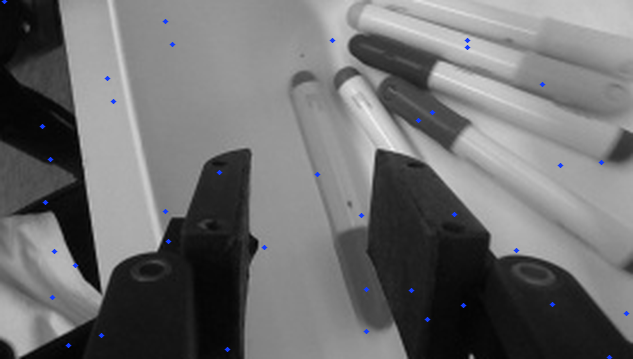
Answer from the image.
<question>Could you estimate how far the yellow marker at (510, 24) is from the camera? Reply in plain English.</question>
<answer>In this image, the depth of the yellow marker at (510, 24) is roughly 23.3 centimetres.</answer>
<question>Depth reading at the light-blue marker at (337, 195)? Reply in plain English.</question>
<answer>From the viewpoint of this photo, the light-blue marker at (337, 195) is 23.8 centimetres away.</answer>
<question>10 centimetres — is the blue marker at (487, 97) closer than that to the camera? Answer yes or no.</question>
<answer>no</answer>
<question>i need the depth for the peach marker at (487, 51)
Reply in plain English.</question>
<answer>Looking through the camera, the peach marker at (487, 51) is about 23.4 centimetres away.</answer>
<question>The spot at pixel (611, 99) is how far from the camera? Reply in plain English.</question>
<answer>Relative to the camera, the spot at pixel (611, 99) sits at a depth of 22.0 centimetres.</answer>
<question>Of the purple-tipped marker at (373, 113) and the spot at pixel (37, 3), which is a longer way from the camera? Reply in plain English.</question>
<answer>Comparing how far the purple-tipped marker at (373, 113) and the spot at pixel (37, 3) are from the camera, the farther is the spot at pixel (37, 3).</answer>
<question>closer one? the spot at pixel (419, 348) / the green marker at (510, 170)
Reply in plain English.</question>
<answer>In the comparison between the spot at pixel (419, 348) and the green marker at (510, 170), the closer to the camera is the spot at pixel (419, 348).</answer>
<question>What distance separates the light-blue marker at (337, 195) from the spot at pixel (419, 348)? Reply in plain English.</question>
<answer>A string stretched from the light-blue marker at (337, 195) to the spot at pixel (419, 348) would measure 15.7 centimetres.</answer>
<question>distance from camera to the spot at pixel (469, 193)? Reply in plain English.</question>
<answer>Relative to the camera, the spot at pixel (469, 193) sits at a depth of 23.9 centimetres.</answer>
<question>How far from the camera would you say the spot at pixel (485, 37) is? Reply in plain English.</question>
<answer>The picture puts the spot at pixel (485, 37) at a depth of 24.0 centimetres.</answer>
